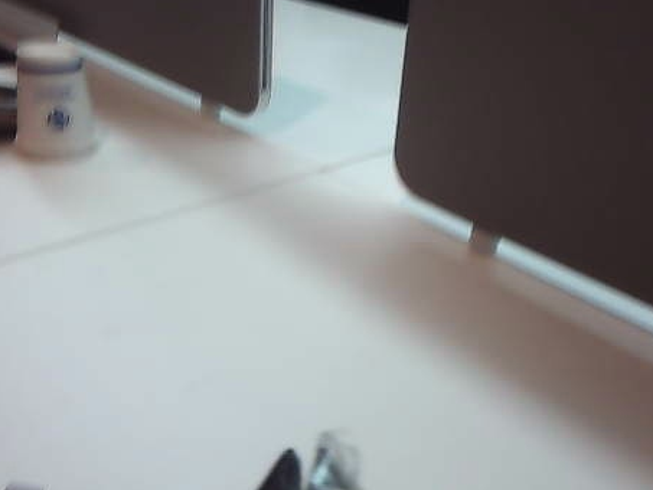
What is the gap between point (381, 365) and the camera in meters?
0.399

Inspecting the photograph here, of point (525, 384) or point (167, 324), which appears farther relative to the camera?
point (167, 324)

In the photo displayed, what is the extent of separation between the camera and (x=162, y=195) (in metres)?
0.588

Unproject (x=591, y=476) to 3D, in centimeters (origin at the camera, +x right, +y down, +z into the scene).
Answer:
(13.4, 11.7, 33.2)

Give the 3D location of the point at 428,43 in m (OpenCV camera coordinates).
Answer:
(0.078, -0.155, 0.492)

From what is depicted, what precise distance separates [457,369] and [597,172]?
161 mm

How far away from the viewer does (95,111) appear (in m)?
0.772

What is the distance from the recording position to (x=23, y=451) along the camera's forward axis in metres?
0.333

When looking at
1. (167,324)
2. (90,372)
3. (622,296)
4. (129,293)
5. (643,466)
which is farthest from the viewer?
(622,296)

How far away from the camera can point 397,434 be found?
35.2cm

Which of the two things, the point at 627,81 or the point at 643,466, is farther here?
the point at 627,81

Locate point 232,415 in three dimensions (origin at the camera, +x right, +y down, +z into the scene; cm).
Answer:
(-4.9, 9.0, 35.9)

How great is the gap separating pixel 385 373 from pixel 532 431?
0.288 feet

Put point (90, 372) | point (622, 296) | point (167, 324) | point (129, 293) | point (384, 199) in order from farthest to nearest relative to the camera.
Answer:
1. point (384, 199)
2. point (622, 296)
3. point (129, 293)
4. point (167, 324)
5. point (90, 372)

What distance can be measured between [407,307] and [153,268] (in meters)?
0.182

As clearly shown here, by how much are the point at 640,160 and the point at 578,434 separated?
17.3cm

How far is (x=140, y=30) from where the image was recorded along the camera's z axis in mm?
780

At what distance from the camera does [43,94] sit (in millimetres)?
611

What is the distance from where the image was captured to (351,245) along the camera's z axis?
1.722 ft

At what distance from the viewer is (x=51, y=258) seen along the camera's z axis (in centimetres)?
48.4

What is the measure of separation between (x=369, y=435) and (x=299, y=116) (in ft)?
1.752

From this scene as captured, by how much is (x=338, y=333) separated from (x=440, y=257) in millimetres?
133
